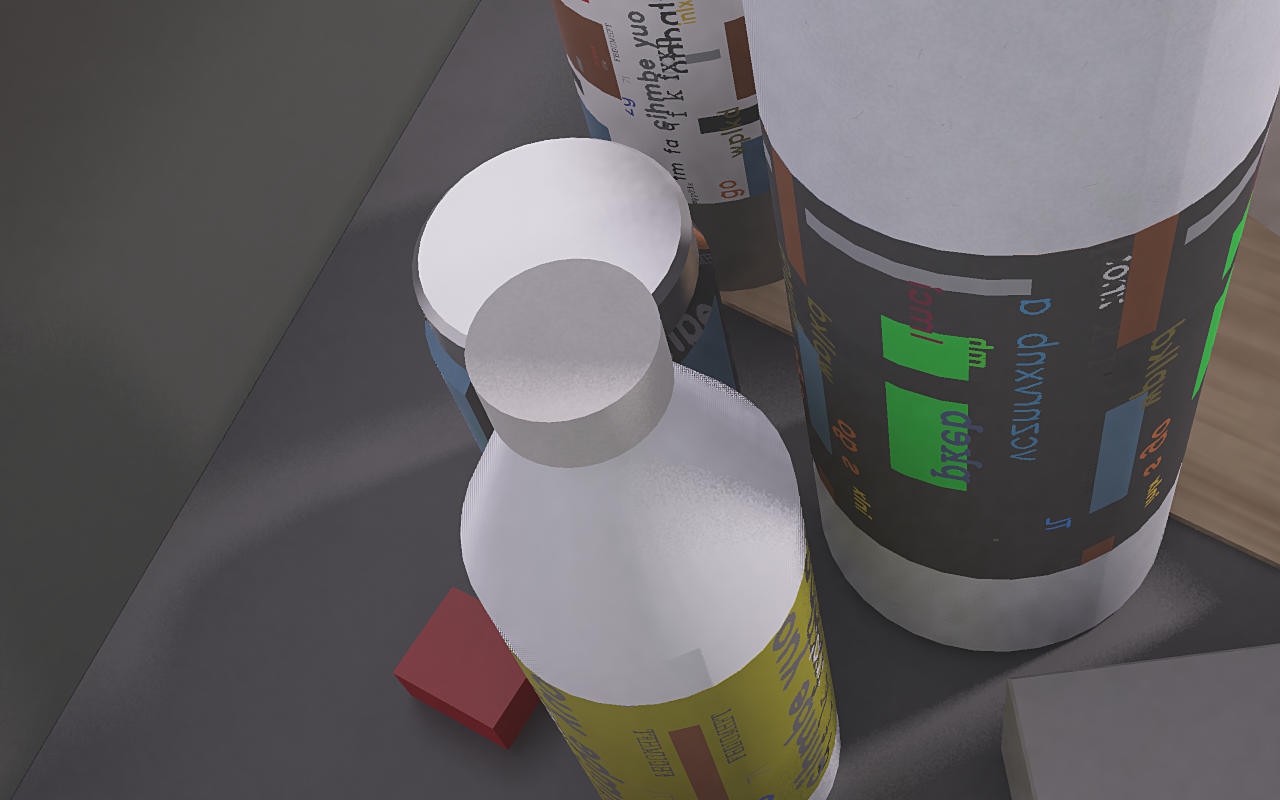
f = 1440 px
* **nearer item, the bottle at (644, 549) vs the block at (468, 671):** the bottle
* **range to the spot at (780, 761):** 30.0 centimetres
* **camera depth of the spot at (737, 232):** 40.7 centimetres
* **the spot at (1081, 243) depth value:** 22.5 centimetres
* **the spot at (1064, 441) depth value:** 27.3 centimetres
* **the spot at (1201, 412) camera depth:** 38.0 centimetres
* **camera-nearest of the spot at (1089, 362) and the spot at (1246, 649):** the spot at (1089, 362)
